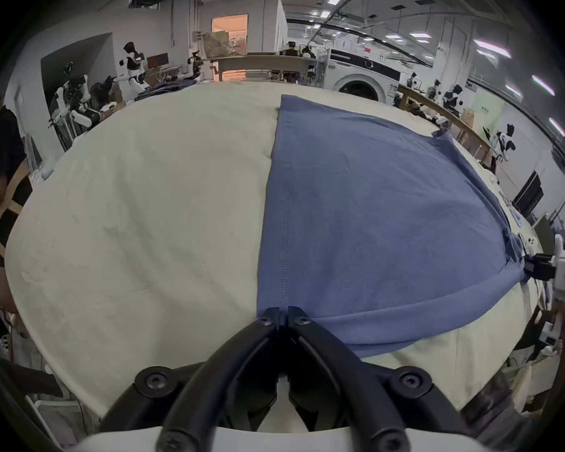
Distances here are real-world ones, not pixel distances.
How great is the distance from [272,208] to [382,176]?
15.5 cm

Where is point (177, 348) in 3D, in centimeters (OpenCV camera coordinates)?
(-6.9, 8.0, 8.4)

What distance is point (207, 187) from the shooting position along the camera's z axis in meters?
0.161

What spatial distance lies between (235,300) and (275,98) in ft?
1.616

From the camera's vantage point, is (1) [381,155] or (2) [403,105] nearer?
(1) [381,155]

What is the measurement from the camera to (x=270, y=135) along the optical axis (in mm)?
236

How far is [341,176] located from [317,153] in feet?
0.163

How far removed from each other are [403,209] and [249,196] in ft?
0.546

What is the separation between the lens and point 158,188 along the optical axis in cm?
15.6

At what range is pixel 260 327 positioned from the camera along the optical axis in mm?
101

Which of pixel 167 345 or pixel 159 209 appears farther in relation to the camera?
pixel 159 209

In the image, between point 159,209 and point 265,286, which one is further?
point 159,209

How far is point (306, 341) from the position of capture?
0.091m

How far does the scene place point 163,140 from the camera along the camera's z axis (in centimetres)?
22.2

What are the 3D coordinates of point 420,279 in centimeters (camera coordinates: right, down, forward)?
(14.5, 5.5, 14.5)

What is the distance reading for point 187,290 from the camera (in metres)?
0.106

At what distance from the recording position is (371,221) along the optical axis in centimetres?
15.5

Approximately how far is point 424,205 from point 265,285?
8.41 inches

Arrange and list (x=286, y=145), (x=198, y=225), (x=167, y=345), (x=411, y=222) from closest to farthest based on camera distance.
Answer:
(x=167, y=345) < (x=198, y=225) < (x=411, y=222) < (x=286, y=145)

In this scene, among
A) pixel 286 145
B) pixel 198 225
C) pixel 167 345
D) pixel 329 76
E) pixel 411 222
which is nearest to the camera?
pixel 167 345

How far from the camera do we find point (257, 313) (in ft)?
0.348

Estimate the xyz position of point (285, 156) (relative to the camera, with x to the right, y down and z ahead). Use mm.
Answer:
(4, -83, 203)

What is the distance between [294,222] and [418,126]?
775 millimetres
